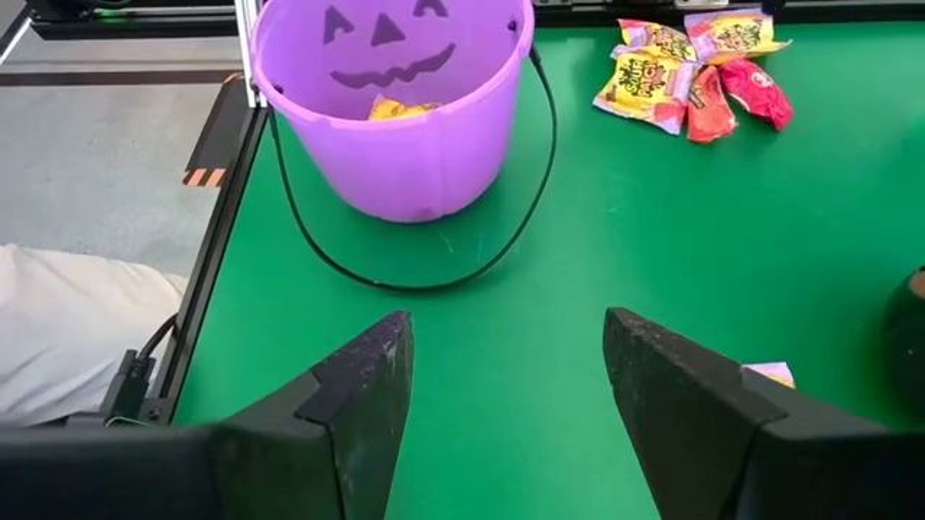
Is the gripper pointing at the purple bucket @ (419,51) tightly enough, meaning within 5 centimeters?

No.

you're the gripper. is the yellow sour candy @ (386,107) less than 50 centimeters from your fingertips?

Yes.

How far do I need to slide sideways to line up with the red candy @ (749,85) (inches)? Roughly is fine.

It's 9 inches to the right.

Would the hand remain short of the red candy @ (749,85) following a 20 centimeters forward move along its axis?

Yes.

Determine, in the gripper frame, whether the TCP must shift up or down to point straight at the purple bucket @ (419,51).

You'd move up.

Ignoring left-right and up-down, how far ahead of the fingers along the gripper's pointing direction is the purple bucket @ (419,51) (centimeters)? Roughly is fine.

Approx. 33 centimeters.

